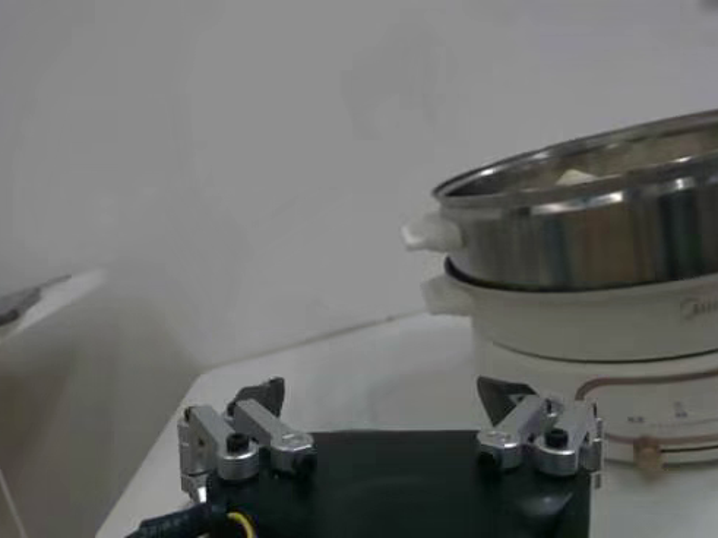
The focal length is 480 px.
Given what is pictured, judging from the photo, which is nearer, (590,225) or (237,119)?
(590,225)

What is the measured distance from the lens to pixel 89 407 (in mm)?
805

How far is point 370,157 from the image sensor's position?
72.5 centimetres

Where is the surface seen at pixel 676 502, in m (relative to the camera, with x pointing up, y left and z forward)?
(-0.157, -0.214, 0.320)

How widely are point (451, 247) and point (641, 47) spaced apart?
537 millimetres

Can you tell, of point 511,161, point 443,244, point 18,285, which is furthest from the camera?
point 18,285

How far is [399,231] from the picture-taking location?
0.75m

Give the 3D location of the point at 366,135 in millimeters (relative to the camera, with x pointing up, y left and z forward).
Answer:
(199, -11, 717)

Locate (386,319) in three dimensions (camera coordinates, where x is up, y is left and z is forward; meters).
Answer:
(-0.082, -0.046, 0.787)

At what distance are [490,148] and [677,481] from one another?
0.52m

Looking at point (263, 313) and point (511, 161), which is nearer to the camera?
point (511, 161)

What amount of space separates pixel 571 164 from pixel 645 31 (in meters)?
0.32

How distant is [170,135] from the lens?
70.8cm

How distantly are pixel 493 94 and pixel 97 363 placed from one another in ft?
2.49

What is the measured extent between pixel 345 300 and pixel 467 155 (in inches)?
11.54

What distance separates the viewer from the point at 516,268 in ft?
1.14

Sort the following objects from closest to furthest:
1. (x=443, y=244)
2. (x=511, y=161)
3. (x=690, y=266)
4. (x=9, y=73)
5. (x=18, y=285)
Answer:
(x=690, y=266)
(x=443, y=244)
(x=511, y=161)
(x=9, y=73)
(x=18, y=285)

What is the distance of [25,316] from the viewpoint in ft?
1.53

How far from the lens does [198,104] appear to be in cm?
69.9

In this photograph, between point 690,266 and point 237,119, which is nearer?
point 690,266

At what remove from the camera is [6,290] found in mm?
754

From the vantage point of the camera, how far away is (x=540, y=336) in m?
0.35

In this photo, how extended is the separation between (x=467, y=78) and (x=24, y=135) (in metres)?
0.66
